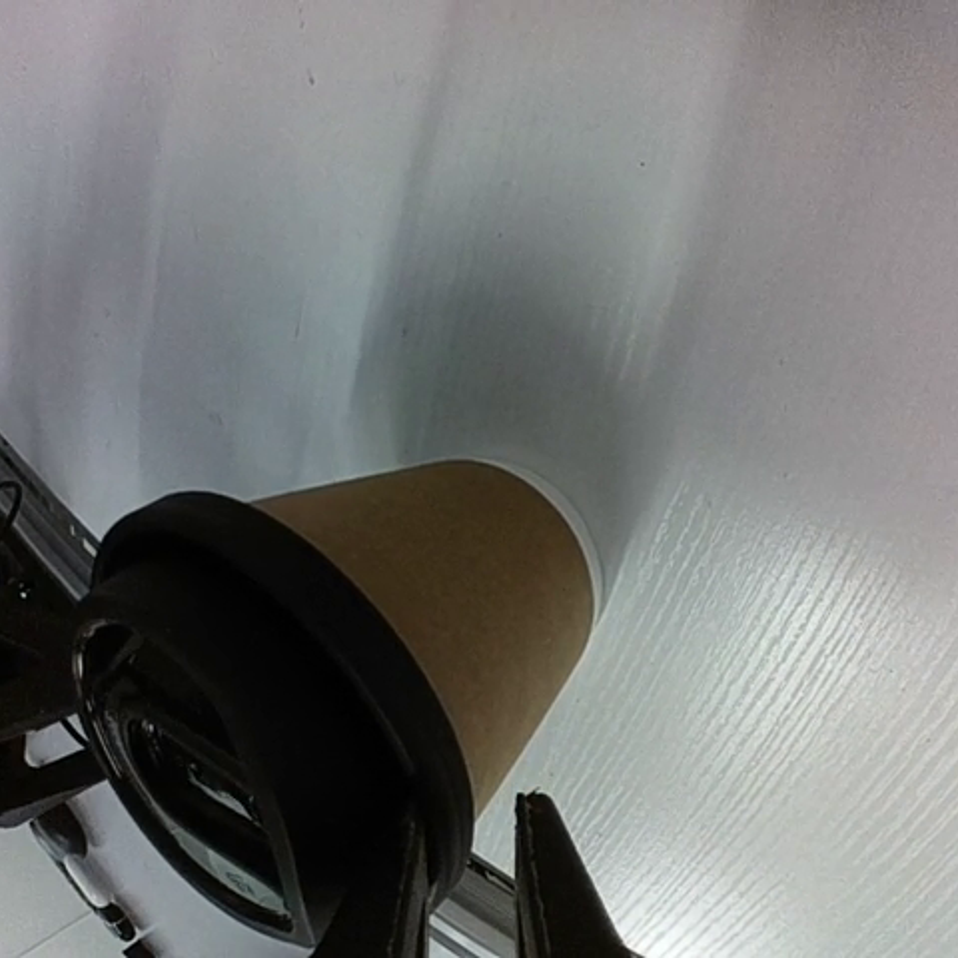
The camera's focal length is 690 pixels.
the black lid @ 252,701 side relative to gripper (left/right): left
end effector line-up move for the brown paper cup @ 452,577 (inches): 0.1 to the left; 1.0 up
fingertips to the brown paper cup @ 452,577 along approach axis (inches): 1.3
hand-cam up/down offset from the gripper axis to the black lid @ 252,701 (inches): 1.0 up
